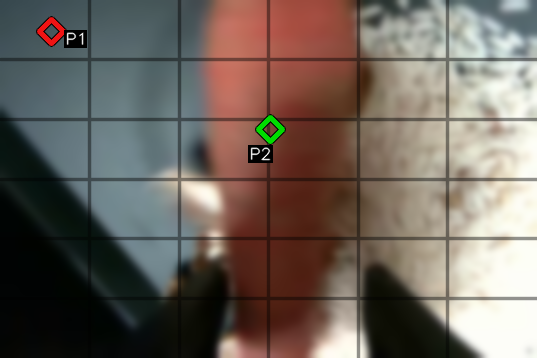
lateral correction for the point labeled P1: Left.
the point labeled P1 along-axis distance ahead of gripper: 30 millimetres.
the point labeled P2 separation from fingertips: 41 millimetres.
